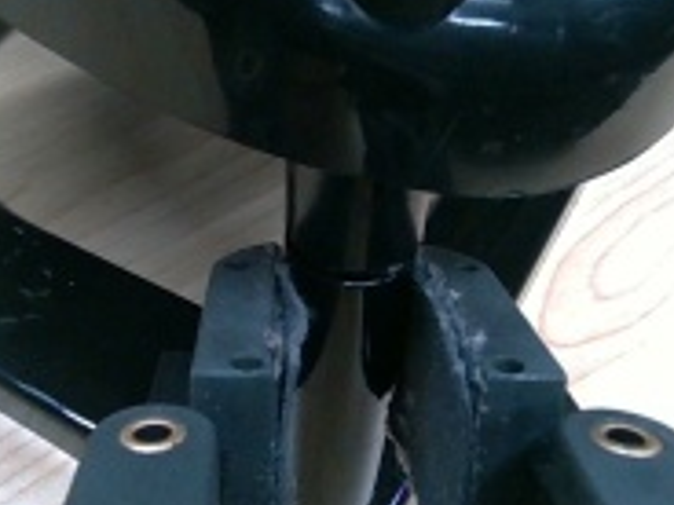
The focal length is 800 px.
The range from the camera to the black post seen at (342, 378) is 9.7 centimetres.
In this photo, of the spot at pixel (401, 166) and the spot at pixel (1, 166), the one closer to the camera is the spot at pixel (401, 166).
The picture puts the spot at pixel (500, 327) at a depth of 8.5 centimetres.
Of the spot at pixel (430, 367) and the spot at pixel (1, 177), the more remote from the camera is the spot at pixel (1, 177).
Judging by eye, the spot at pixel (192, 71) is 7.4 centimetres from the camera.
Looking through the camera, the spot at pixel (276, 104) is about 7.3 centimetres away.
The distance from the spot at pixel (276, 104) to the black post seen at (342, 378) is 3.8 centimetres.
